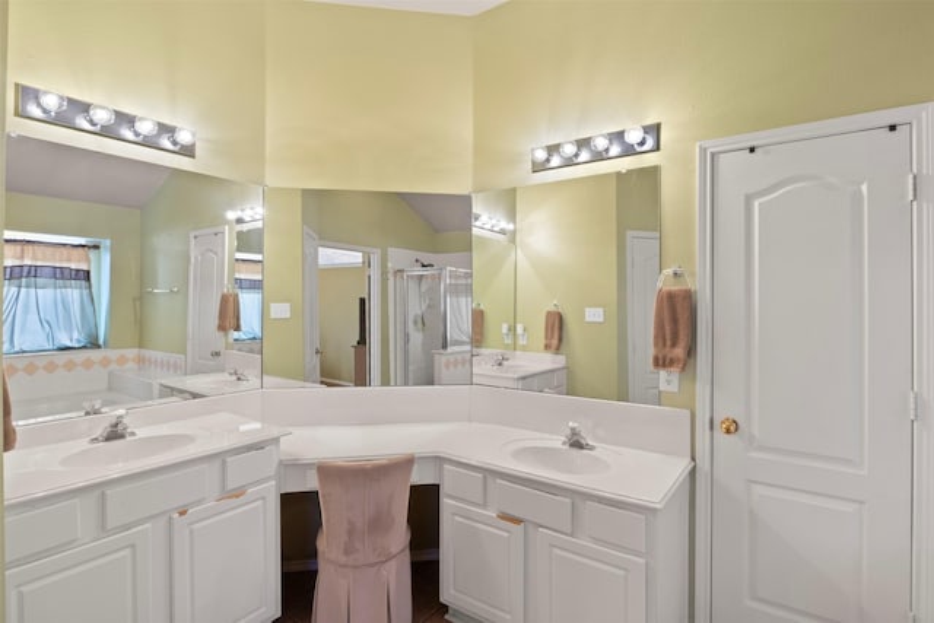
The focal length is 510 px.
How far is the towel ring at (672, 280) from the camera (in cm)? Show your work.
Endpoints: (657, 283), (692, 282)
Real size ≈ 14.6 cm
Apparent size = √((692 - 657)² + (283 - 282)²) = 35 px
Distance from the camera = focal length × real size / apparent size = 510 × 14.6 / 35 = 212.7 cm
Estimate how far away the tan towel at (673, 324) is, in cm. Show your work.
Endpoints: (676, 287), (671, 370)
Real size ≈ 33.7 cm
Apparent size = √((676 - 671)² + (370 - 287)²) = 83 px
Distance from the camera = focal length × real size / apparent size = 510 × 33.7 / 83 = 207.1 cm
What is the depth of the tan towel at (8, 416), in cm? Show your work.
Endpoints: (5, 371), (5, 452)
Real size ≈ 17.8 cm
Apparent size = 452 - 371 = 81 px
Distance from the camera = focal length × real size / apparent size = 510 × 17.8 / 81 = 112.1 cm
